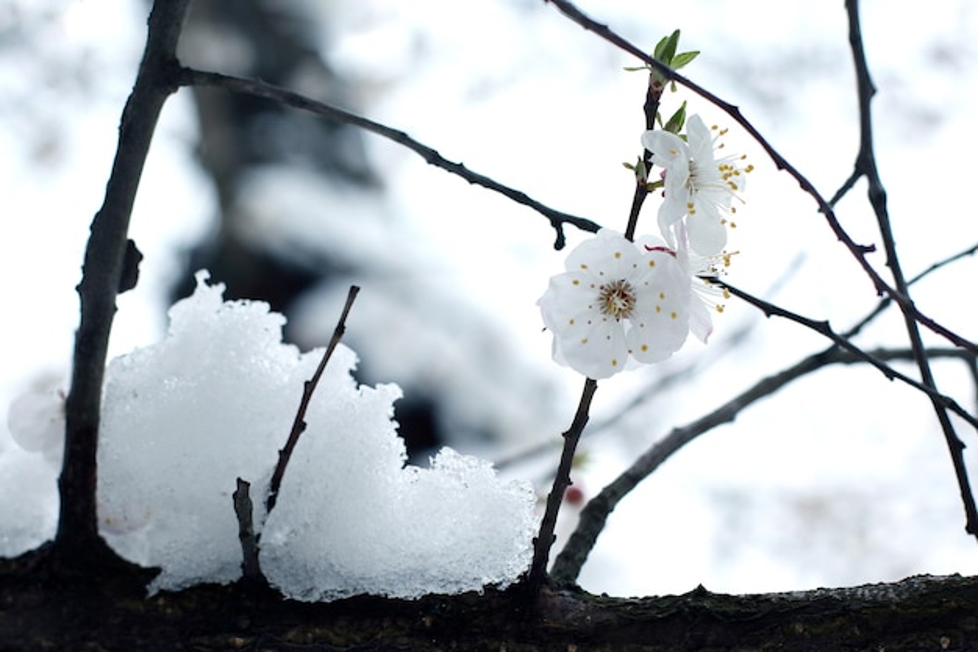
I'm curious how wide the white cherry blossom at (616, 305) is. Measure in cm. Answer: 2.6 centimeters
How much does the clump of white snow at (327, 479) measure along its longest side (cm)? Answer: 7.7 centimeters
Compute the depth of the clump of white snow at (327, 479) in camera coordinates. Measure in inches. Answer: 10.7 inches
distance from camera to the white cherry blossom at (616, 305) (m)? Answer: 0.288 meters
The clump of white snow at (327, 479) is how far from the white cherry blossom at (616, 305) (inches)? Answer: 2.4 inches
